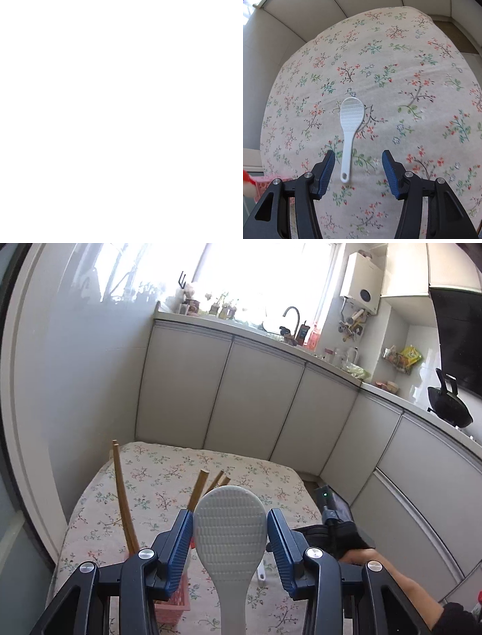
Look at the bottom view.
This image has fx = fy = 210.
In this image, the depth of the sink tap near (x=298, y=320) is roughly 1274 mm.
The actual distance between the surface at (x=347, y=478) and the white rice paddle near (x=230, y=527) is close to 1188 mm.
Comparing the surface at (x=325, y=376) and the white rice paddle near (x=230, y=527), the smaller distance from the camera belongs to the white rice paddle near (x=230, y=527).
